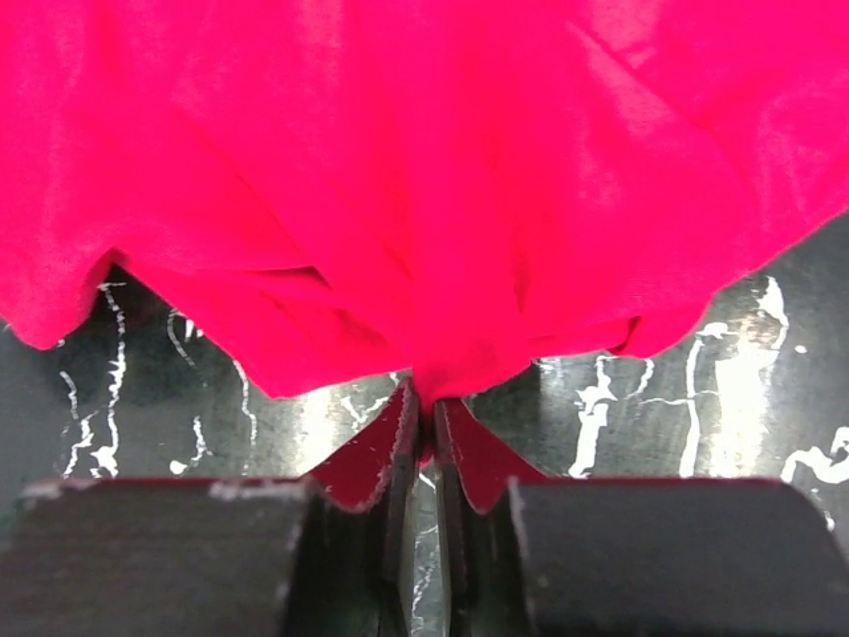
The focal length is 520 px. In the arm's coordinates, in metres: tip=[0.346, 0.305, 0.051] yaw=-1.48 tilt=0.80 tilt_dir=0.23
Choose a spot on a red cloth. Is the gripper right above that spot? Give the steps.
Red cloth: at (425, 264)
Where the gripper would land: (423, 391)
Gap right in the image ≈ 0.000 m
Gap up in the image ≈ 0.036 m
Image right, in the arm's axes = (cos(yaw), sin(yaw)) = (cos(-1.48), sin(-1.48)) = (0.091, -0.996)
Image up, in the arm's axes = (-sin(yaw), cos(yaw)) = (0.996, 0.091)
Move = gap right * image right + gap up * image up = 0.000 * (0.091, -0.996) + 0.036 * (0.996, 0.091) = (0.036, 0.003) m
Target = tip + move = (0.346, 0.305) + (0.036, 0.003) = (0.382, 0.308) m
Distance to move = sqrt(0.036^2 + 0.003^2) = 0.036 m
Lined up (within 0.02 m)? 0.036 >= 0.02, so no
